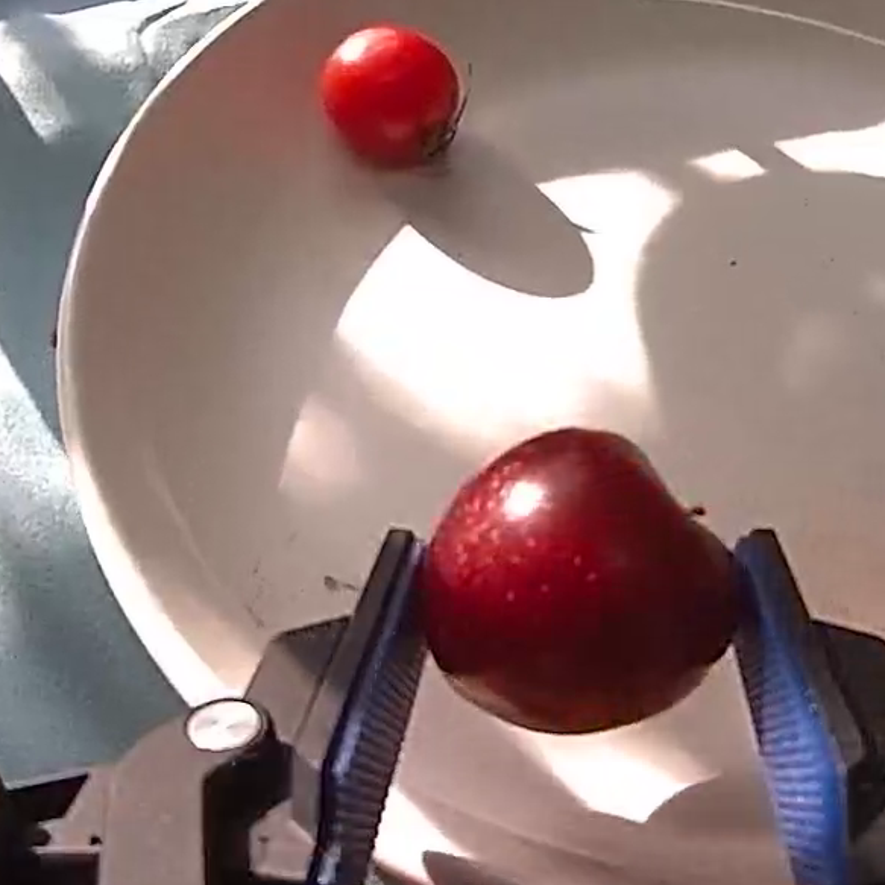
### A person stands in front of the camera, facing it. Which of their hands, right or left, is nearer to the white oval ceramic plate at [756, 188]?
left

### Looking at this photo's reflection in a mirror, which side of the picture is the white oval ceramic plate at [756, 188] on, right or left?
left

